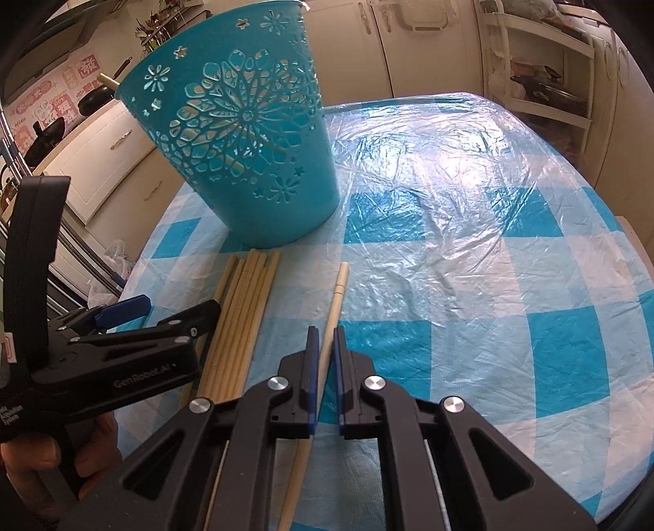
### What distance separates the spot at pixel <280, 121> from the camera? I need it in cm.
12

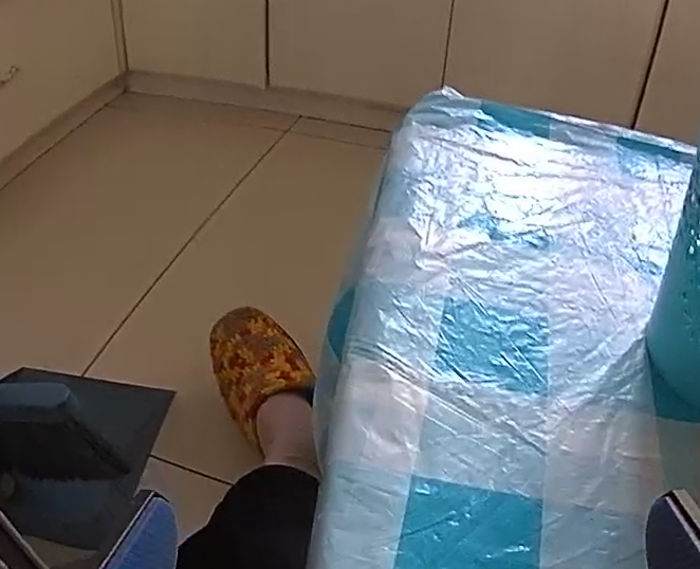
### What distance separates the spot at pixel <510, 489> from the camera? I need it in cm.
25

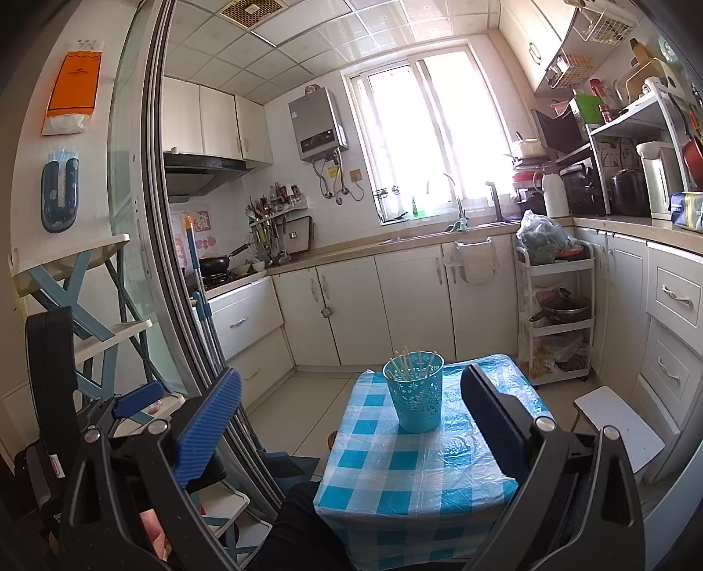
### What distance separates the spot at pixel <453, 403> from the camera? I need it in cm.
62

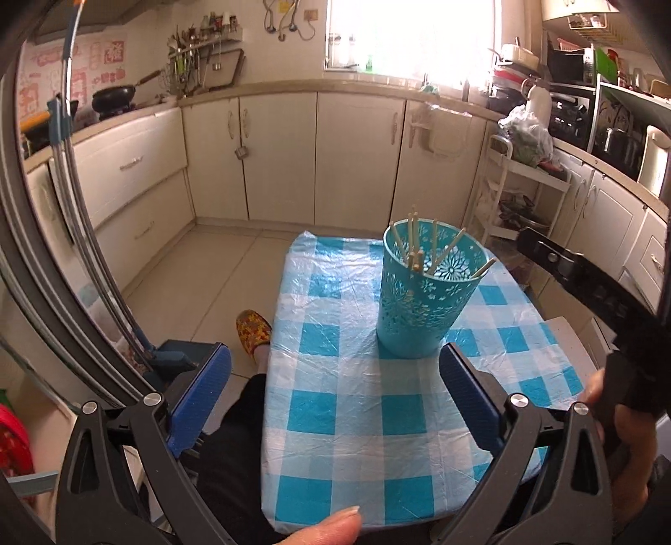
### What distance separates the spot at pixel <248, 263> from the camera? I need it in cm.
118

